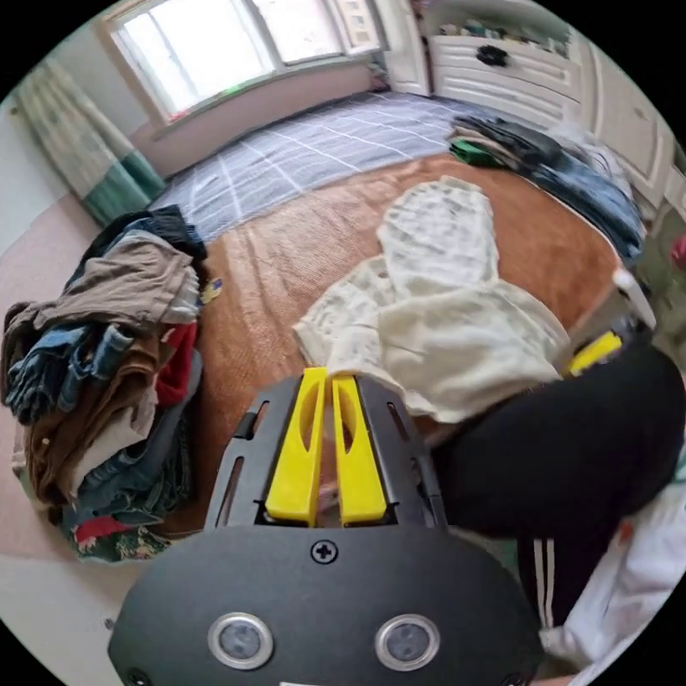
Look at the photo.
Estimate how far the surface at [168, 372] lies from the surface at [409, 365] in the physical scene. Roughly is fine. Say it as you would aloud.

Seventy centimetres.

State how much farther from the camera the surface at [231, 200] is than the surface at [174, 490]. Roughly is fine. Say it as you would aloud.

One hundred three centimetres.

The surface at [463, 467] and the surface at [454, 350]: which one is nearer to the camera?

The surface at [463, 467].

Give me the depth of the surface at [168, 372]. Roughly is fine. Say it as you would aloud.

Fifty-seven centimetres.

Please report the distance between the lens and the surface at [409, 365]. Roughly is fine. Say it as you would aloud.

Sixty-six centimetres.

Depth reading at the surface at [414, 255]? Roughly is fine. Say it as you would aloud.

Eighty-six centimetres.

